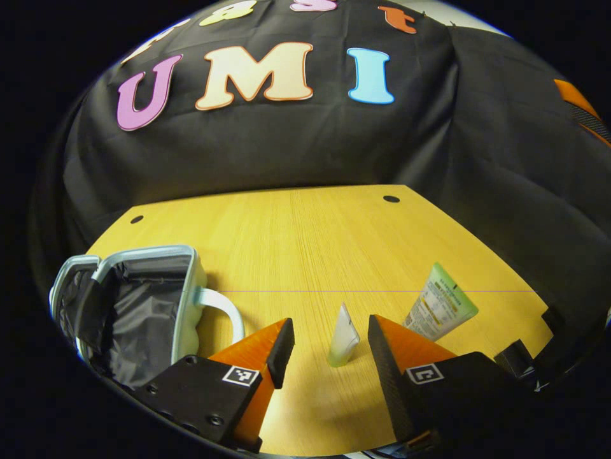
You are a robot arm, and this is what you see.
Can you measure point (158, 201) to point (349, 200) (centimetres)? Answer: 67.4 centimetres
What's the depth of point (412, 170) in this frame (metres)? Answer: 0.673 metres
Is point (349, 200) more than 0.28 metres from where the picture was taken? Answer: yes
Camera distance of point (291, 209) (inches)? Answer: 20.9 inches
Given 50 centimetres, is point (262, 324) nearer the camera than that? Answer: yes
